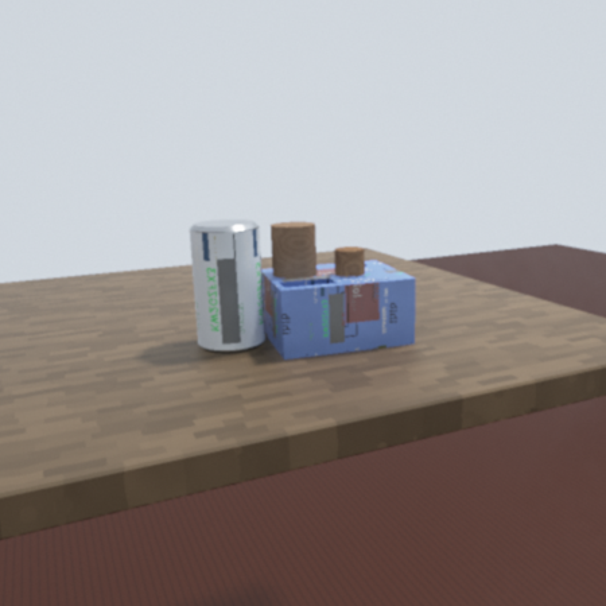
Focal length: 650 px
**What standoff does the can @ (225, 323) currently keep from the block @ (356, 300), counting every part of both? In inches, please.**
Approx. 0.2 in

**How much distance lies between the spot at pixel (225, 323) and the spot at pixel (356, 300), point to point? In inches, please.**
Approx. 4.9 in

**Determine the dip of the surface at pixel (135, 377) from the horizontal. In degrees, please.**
Approx. 0°

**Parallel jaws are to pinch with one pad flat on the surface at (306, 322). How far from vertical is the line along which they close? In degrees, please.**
Approx. 90°

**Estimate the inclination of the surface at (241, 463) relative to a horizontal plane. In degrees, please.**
Approx. 90°

